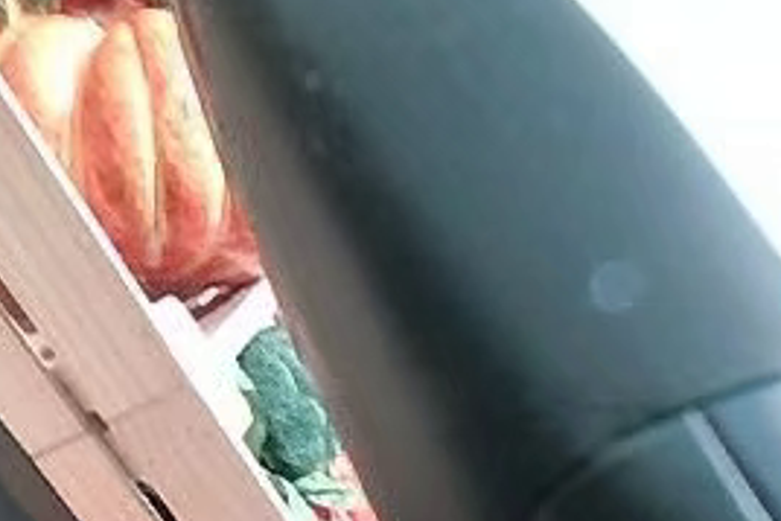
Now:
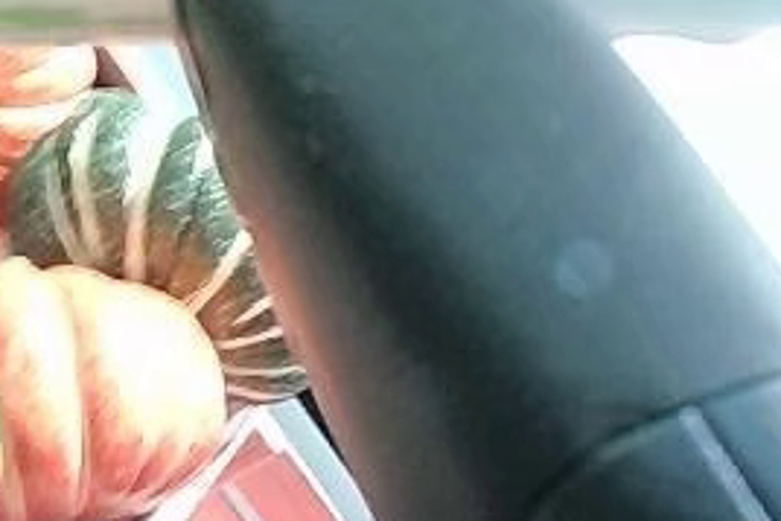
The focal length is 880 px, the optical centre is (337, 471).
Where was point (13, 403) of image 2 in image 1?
[168, 147]
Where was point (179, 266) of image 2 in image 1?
hidden
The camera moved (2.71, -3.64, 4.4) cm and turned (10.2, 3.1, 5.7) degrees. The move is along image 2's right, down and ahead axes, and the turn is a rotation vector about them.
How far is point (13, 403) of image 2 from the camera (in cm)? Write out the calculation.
Match in image 1: (168, 147)
Lens distortion: small
Corrected for the turn = (168, 147) rotated by (-10.2, -3.1, -5.7) degrees = (104, 332)
Disparity in x = 104 - 13 = 91 px
Pixels from centre = 104 - 337 = -233 px
Depth = (focal length * move right - pixels from centre * move ahead) / disparity = (880 * 2.71 - (-233) * 4.4) / 91 = (2384.8 - (-1025.2)) / 91 = 3410 / 91 = 37.5 cm
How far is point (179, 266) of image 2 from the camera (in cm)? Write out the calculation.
Match in image 1: hidden, so can't triangulate
Estimated depth: about 49.9 cm
